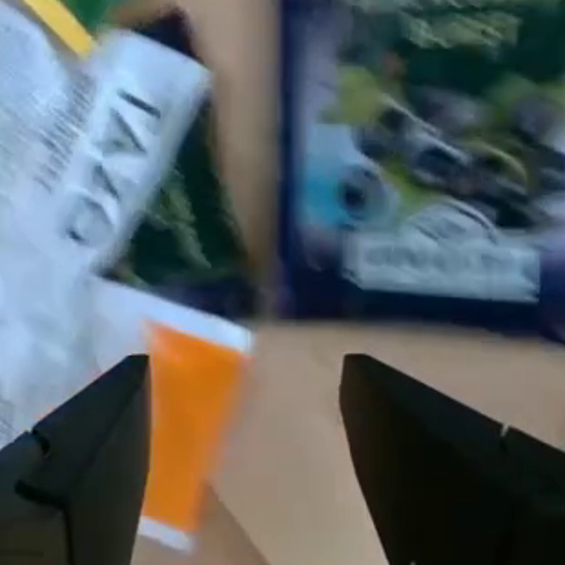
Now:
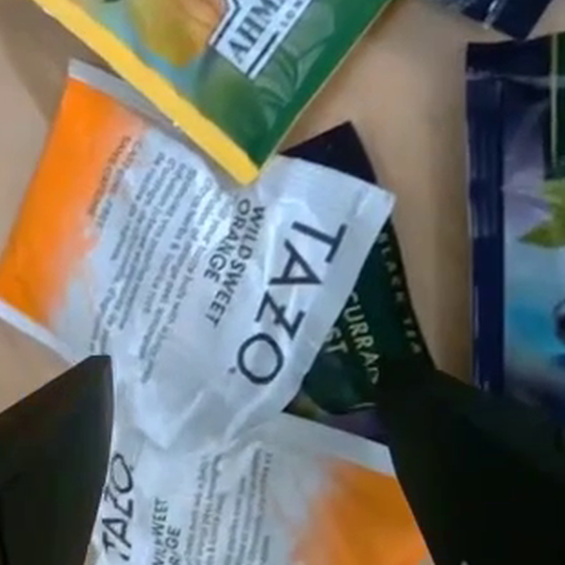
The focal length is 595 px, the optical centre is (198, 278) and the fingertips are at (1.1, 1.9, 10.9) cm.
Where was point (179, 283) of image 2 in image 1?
[13, 148]
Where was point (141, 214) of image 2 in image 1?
out of view
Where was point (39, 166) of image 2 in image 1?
out of view
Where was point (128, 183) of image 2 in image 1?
out of view
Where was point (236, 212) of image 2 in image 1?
[70, 81]
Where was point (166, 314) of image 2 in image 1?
[0, 179]
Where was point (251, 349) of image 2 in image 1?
[82, 215]
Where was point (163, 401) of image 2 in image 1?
out of view
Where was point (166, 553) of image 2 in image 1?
[0, 426]
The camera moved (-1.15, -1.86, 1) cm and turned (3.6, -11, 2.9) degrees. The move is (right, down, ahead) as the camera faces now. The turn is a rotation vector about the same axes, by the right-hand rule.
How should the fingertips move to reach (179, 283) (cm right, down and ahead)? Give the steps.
Match in image 1: (13, 148)
Lens distortion: small
With the camera's turn undone = (13, 148) rotated by (-3.6, 11, -2.9) degrees = (129, 197)
Disparity in y = 197 - 283 = -86 px
Pixels from centre = 197 - 278 = -81 px
Depth = (focal length * move down - pixels from centre * move ahead) / disparity = (595 * (-1.86) - (-81) * 1) / (-86) = (-1106.7 - (-81)) / (-86) = -1025.7 / (-86) = 11.9 cm
Right of the camera = (x - centre x) * depth / focal length = (179 - 198) * 11.9 / 595 = -0.4 cm
Down from the camera = (y - centre y) * depth / focal length = (283 - 278) * 11.9 / 595 = 0.1 cm
From the fingertips = (right, down, depth) - fingertips = (-0.4, 0.1, 11.9) - (1.1, 1.9, 10.9) = (-1.5, -1.8, 1.0) cm
Between the fingers? no
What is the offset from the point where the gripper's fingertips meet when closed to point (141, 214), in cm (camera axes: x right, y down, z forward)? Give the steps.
Match in image 1: out of view, so can't triangulate
Depth by eye ~ 12.5 cm
Right of the camera = (x - centre x) * depth / focal length = (141 - 198) * 12.5 / 595 = -1.2 cm
Down from the camera = (y - centre y) * depth / focal length = (214 - 278) * 12.5 / 595 = -1.3 cm
From the fingertips = (right, down, depth) - fingertips = (-1.2, -1.3, 12.5) - (1.1, 1.9, 10.9) = (-2.3, -3.2, 1.6) cm
Between the fingers? no
